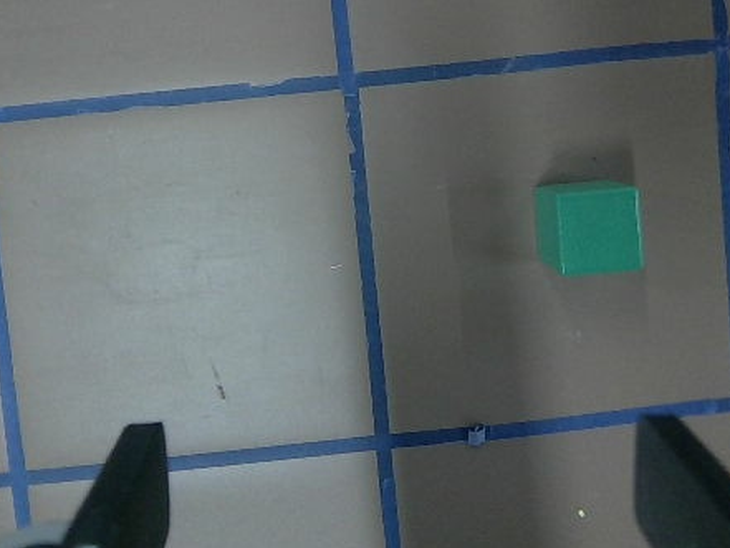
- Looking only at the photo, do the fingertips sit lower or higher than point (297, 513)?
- higher
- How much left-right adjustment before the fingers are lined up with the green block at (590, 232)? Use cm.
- 13.4 cm right
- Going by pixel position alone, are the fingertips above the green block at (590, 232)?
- no
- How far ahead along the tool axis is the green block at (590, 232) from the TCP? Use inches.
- 11.3 in
